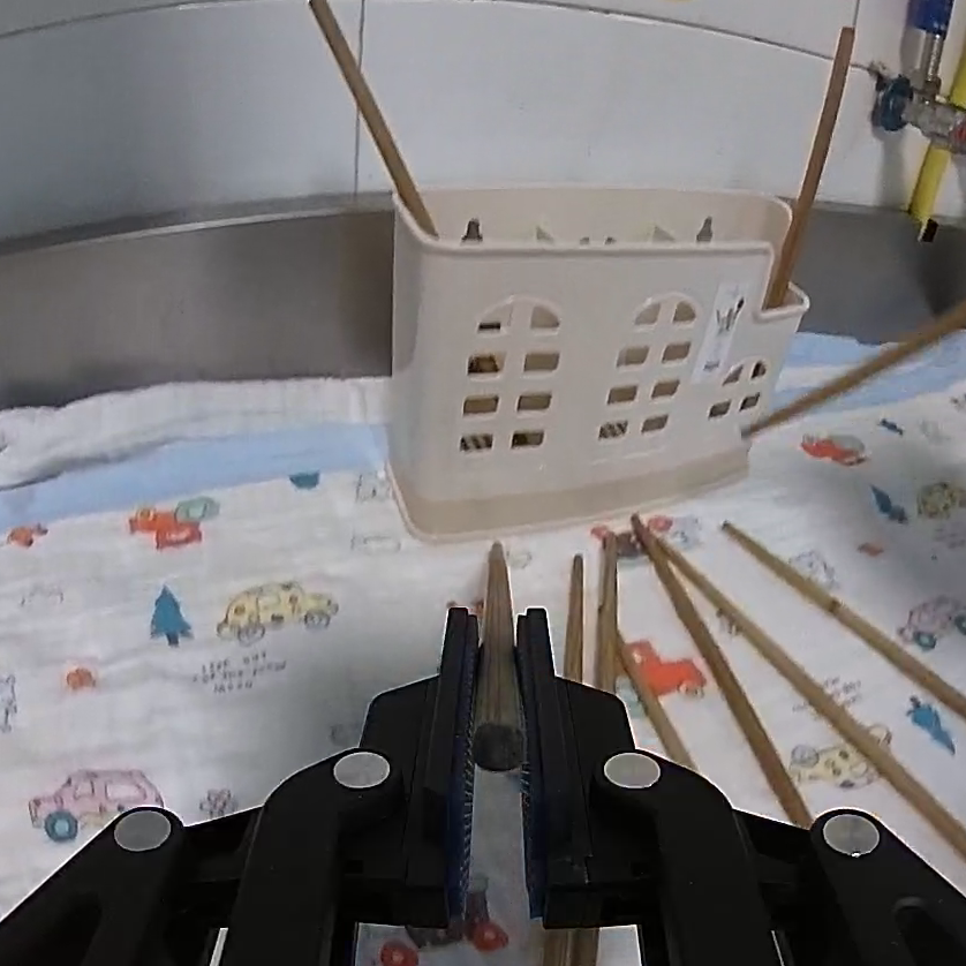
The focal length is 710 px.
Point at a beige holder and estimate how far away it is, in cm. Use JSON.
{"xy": [591, 352], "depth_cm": 27.8}
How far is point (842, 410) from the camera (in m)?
0.45
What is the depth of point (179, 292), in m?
0.32
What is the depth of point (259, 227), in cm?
32.0
